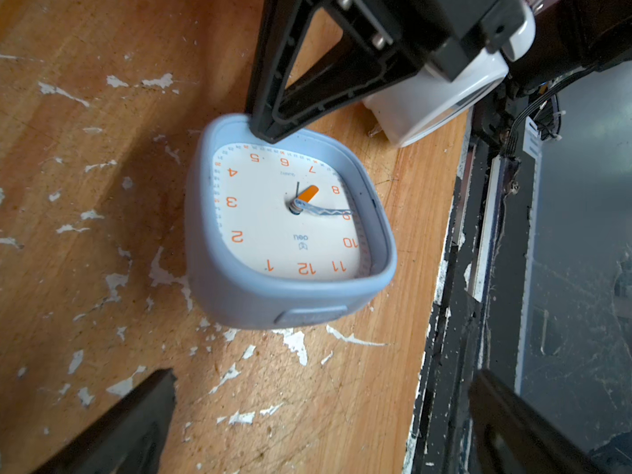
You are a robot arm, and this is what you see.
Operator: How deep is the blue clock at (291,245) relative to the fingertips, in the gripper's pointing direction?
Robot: About 51 mm along the axis.
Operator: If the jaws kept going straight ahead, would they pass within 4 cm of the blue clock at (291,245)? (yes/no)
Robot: yes
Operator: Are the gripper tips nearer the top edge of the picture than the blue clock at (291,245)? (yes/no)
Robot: No.
